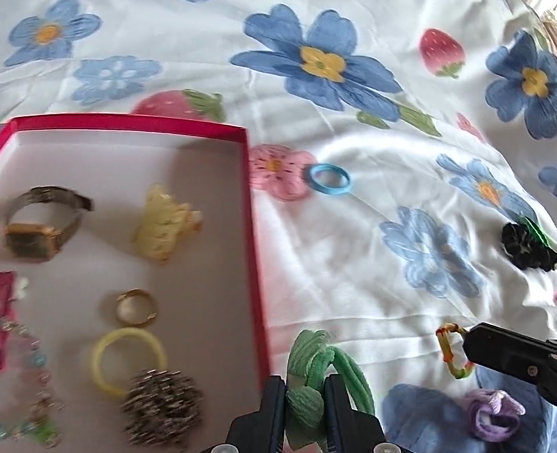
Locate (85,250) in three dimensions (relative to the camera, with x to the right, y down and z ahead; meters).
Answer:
(-0.121, 0.010, 0.195)

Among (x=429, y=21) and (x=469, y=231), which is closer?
(x=469, y=231)

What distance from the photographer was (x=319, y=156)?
0.348 m

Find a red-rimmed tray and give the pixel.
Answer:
(243, 203)

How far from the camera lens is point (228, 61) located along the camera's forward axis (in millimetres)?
467

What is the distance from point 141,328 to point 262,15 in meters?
0.515

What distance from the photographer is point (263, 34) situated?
0.509 metres

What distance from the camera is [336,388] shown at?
0.100m

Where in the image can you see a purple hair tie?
(492, 416)

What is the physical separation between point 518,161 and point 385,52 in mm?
368

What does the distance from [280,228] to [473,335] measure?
0.529ft

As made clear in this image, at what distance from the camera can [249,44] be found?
1.639ft

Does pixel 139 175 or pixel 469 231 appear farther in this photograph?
pixel 469 231

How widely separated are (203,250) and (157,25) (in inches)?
16.49

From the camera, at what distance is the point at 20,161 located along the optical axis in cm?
23.0

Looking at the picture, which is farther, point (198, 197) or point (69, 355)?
point (198, 197)

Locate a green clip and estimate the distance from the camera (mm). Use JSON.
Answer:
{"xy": [536, 233], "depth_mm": 370}

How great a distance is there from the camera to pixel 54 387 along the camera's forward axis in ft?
0.443

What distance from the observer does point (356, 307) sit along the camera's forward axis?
0.735 ft

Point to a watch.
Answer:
(41, 226)

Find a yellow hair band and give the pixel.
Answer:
[126, 368]

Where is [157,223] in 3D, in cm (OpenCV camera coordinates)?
(-7.1, -0.4, 19.7)

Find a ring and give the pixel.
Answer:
[136, 307]
